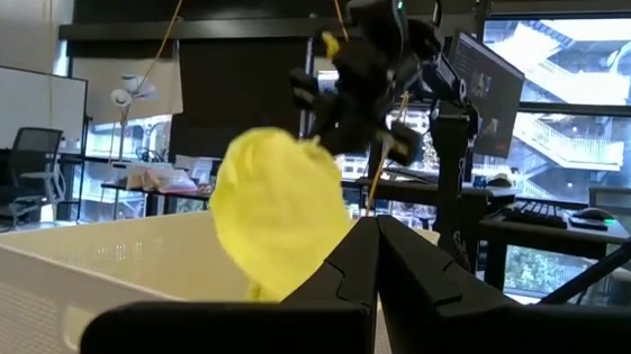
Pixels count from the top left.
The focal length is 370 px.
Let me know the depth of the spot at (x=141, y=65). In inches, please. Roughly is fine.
about 132 in

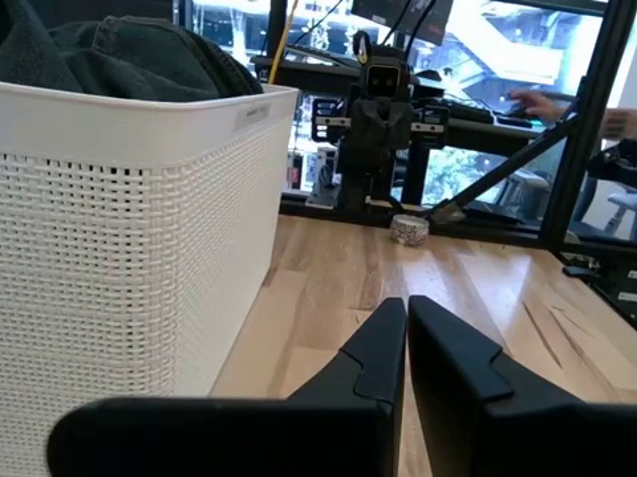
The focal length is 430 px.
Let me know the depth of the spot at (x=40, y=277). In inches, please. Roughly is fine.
about 8 in

